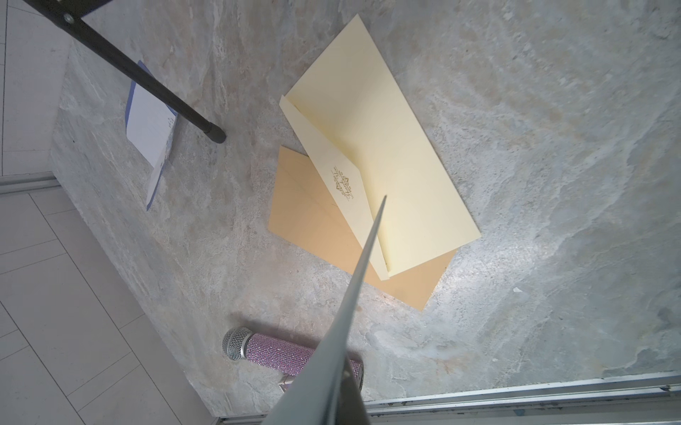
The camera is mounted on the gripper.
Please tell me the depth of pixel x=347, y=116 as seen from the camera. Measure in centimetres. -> 24.4
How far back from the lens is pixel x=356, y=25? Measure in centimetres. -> 21.5
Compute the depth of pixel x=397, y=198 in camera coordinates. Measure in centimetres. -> 24.8
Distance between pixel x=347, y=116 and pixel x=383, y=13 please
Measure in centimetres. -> 8.2
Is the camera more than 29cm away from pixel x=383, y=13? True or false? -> False
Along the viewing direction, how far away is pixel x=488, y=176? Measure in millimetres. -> 210
